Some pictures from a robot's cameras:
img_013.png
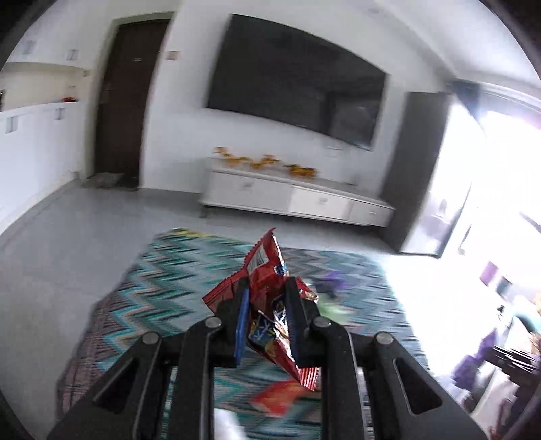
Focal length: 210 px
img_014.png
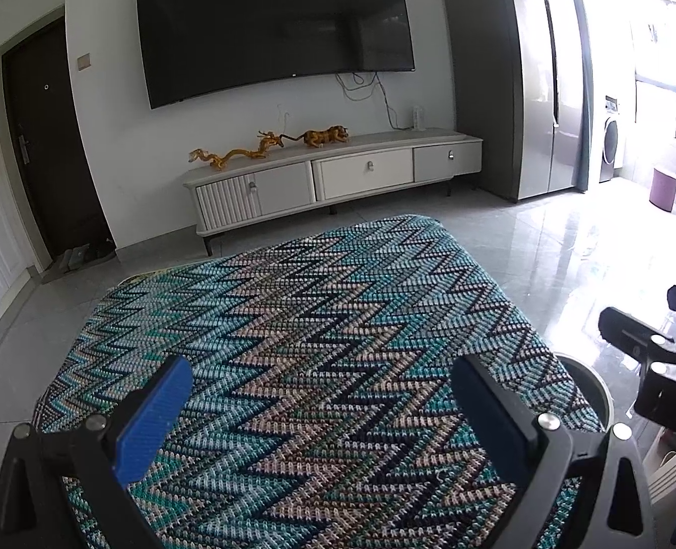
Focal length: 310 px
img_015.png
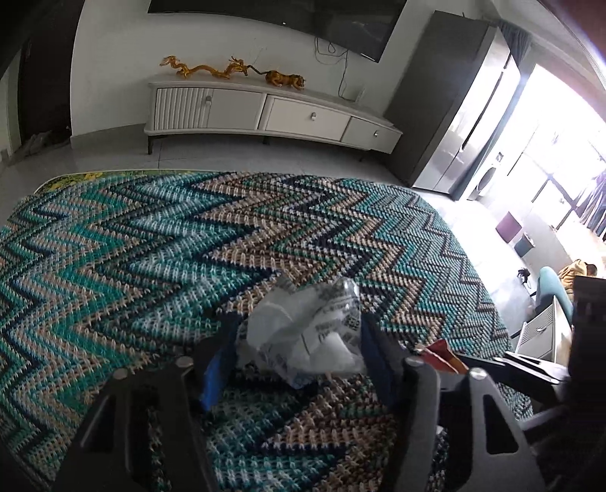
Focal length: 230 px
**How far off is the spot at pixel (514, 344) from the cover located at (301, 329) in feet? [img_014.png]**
About 0.7 feet.

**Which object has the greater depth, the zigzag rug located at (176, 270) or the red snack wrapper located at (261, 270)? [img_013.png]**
Probably the zigzag rug.

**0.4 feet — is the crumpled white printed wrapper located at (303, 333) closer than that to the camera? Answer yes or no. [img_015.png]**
yes

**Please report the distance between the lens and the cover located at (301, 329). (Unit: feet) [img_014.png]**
Roughly 1.1 feet.

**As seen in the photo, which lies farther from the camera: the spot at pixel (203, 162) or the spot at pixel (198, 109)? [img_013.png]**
The farther one is the spot at pixel (203, 162).

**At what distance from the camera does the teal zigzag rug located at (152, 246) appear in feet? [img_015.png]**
Depth: 0.4 feet.

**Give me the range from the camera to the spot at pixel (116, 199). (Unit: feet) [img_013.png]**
Close to 4.7 feet.

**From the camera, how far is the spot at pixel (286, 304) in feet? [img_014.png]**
1.2 feet from the camera.

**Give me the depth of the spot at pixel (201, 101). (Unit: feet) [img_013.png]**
That's 4.4 feet.

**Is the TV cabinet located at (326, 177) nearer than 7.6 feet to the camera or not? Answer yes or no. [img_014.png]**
yes

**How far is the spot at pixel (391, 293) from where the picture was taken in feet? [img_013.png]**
Estimated at 1.4 feet.

